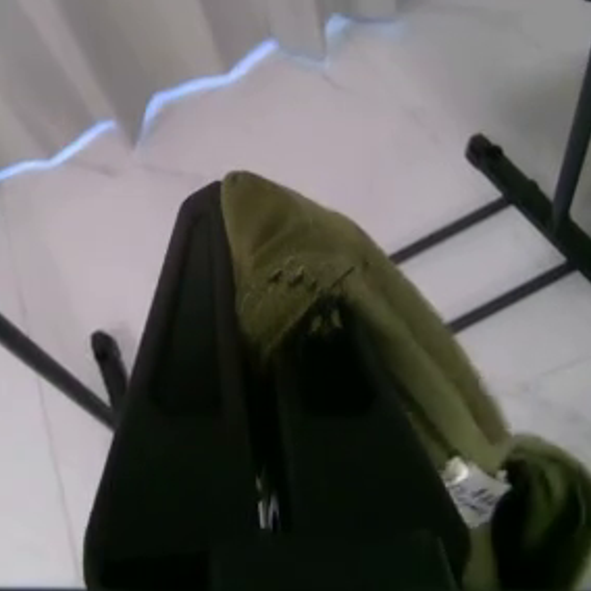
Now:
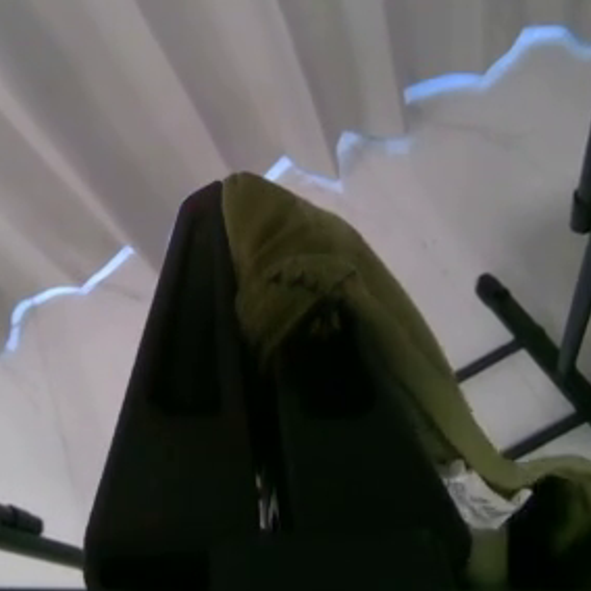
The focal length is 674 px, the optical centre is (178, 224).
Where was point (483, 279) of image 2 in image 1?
[474, 140]
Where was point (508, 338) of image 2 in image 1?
[496, 195]
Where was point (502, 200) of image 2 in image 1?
[495, 73]
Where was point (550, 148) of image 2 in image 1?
[545, 25]
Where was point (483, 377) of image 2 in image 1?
[468, 235]
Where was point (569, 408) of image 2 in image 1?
[559, 258]
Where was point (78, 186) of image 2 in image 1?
[54, 29]
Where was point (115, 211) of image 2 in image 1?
[92, 66]
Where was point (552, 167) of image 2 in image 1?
[547, 42]
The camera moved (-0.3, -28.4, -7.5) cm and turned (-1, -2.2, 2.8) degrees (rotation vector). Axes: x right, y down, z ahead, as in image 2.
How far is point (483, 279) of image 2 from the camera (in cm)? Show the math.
Match in image 1: (474, 140)
Lens distortion: small
Without the rotation = (474, 140) rotated by (1, 2.2, -2.8) degrees = (501, 111)
Shift in y = 111 - 279 = -168 px
Pixels from centre = 111 - 224 = -113 px
Depth = (focal length · move down - pixels from centre · move ahead) / shift = (674 · (-28.4) - (-113) · (-7.5)) / (-168) = (-19141.6 - 847.5) / (-168) = -19989.1 / (-168) = 119.0 cm
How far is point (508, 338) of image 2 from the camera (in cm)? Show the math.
Match in image 1: (496, 195)
Lens distortion: small
Without the rotation = (496, 195) rotated by (1, 2.2, -2.8) degrees = (526, 166)
Shift in y = 166 - 338 = -172 px
Pixels from centre = 166 - 224 = -58 px
Depth = (focal length · move down - pixels from centre · move ahead) / shift = (674 · (-28.4) - (-58) · (-7.5)) / (-172) = (-19141.6 - 435) / (-172) = -19576.6 / (-172) = 113.8 cm
